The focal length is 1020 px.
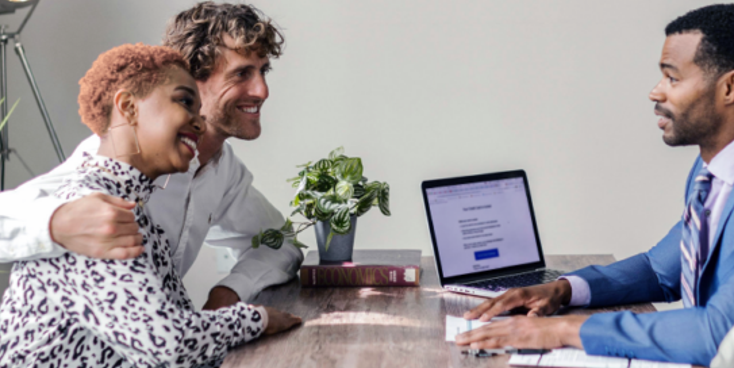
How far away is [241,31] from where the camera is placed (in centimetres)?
238

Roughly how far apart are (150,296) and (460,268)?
926mm

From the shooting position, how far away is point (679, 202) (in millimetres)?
3928

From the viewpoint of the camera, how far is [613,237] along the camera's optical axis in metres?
3.95

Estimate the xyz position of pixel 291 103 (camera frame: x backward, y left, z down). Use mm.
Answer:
(-3917, 288, -308)

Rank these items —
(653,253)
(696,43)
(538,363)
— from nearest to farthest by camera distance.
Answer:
(538,363)
(696,43)
(653,253)

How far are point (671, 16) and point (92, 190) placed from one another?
275cm

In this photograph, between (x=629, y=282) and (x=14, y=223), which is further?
(x=629, y=282)

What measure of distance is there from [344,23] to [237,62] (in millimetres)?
1523

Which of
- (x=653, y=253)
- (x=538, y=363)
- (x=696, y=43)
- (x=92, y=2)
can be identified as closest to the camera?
(x=538, y=363)

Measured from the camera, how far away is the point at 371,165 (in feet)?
12.9

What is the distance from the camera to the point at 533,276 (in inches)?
94.8

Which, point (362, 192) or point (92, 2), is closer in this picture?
point (362, 192)

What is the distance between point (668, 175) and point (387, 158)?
1106 millimetres

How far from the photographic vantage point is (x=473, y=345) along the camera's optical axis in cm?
169

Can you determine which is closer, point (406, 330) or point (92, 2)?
point (406, 330)

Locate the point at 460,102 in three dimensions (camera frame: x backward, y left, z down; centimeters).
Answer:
(-390, -36, -32)

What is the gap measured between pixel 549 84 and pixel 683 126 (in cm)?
200

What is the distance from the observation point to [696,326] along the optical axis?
157 cm

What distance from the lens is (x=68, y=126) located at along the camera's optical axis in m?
3.92

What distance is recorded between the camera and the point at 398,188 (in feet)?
12.9

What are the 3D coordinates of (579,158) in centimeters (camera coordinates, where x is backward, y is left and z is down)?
(-392, -83, -10)

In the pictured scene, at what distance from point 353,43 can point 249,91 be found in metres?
1.50
